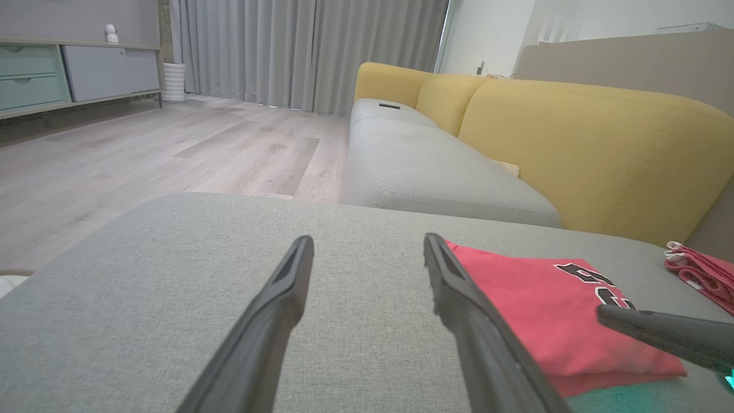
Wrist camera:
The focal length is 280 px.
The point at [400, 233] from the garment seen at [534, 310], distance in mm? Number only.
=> 193
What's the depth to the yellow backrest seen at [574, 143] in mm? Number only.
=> 804
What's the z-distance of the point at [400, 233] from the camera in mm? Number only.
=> 405
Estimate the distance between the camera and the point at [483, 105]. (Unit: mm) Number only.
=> 1430
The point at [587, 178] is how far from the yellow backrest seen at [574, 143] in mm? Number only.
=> 127
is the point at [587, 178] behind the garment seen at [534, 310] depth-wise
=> Yes.
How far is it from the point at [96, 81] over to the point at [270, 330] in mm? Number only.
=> 2591
